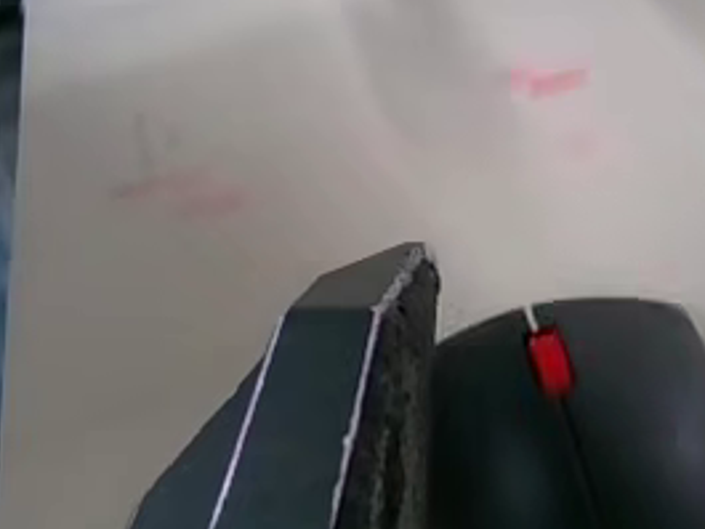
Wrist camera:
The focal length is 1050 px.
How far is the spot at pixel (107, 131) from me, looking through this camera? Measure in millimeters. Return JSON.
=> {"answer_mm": 275}
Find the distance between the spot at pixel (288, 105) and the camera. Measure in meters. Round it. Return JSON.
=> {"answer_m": 0.27}
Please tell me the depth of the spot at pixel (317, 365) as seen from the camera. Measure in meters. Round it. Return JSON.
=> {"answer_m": 0.07}
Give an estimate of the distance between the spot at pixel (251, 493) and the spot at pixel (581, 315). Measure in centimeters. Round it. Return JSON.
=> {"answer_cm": 12}
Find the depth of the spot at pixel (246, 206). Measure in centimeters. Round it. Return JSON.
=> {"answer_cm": 25}
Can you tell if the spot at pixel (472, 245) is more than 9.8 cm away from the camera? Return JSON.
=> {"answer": true}
